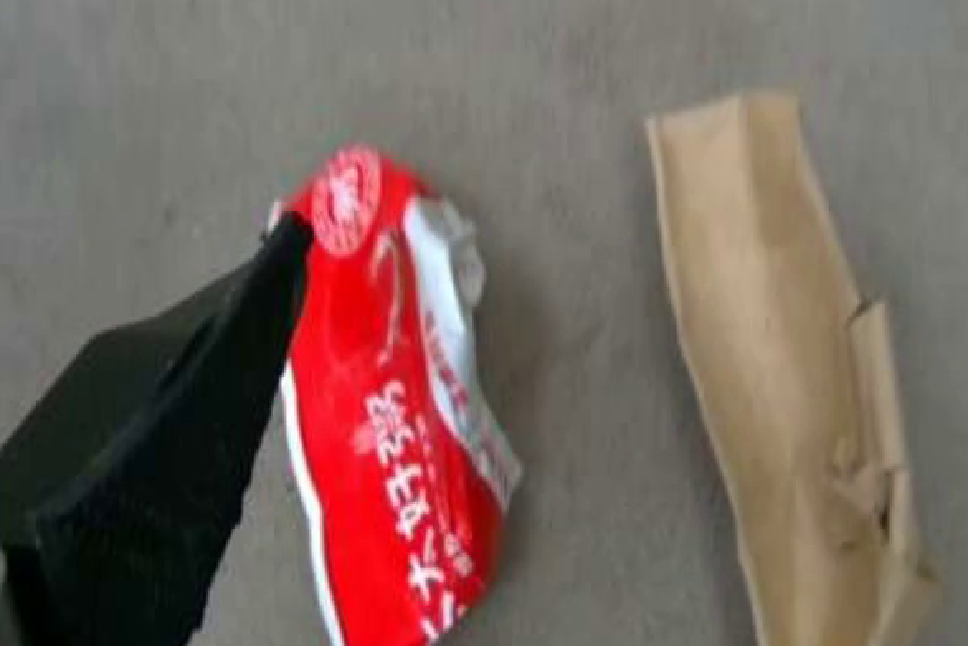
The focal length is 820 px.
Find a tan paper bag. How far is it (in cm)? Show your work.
Pixel: (792, 408)
Endpoints: (712, 453), (901, 412)
Span in the image = √((901 - 712)² + (453 - 412)²) = 193 px
Real span ≈ 6.9 cm
Distance = focal length × real span / span in the image = 820 × 6.9 / 193 = 29.3 cm
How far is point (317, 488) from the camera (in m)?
0.317
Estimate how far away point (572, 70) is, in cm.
40.2
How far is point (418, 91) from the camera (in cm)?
39.9
